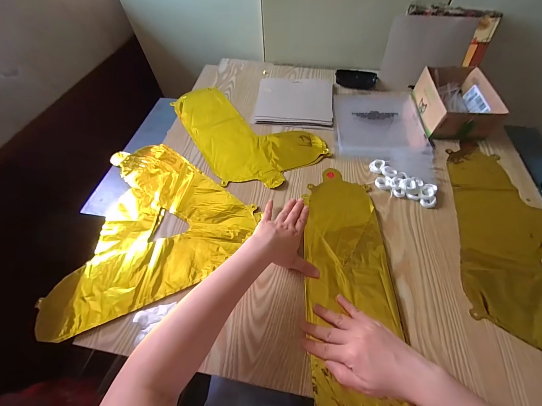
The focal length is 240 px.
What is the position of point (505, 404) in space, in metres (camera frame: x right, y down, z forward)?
(0.291, 0.249, 0.291)

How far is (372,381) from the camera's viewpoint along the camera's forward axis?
0.902ft

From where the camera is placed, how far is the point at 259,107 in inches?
24.87

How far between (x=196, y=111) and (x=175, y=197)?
278 millimetres

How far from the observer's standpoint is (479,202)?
0.51 meters

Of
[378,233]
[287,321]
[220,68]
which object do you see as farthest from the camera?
[220,68]

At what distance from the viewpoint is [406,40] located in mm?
595

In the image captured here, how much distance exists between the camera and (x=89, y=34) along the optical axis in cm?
86.7

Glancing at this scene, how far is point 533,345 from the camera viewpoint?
1.102 ft

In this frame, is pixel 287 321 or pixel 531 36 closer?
pixel 287 321

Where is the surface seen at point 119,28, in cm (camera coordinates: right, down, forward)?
(-58.8, -67.9, 91.3)

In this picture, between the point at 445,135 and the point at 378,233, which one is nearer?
the point at 378,233

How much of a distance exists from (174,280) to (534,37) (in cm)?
128.1

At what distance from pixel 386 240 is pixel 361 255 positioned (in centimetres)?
5.9

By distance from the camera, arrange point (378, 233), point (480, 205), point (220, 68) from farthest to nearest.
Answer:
point (220, 68) → point (480, 205) → point (378, 233)

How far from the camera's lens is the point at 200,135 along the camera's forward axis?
579mm

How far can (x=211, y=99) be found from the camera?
65.4 cm

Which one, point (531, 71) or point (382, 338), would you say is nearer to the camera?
point (382, 338)

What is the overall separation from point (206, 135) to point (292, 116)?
0.731 ft

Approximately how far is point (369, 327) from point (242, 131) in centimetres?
48.0

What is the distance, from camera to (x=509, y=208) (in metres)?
0.47

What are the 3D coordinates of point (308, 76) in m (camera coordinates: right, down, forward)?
(0.114, -0.387, 0.716)

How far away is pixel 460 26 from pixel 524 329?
667 millimetres
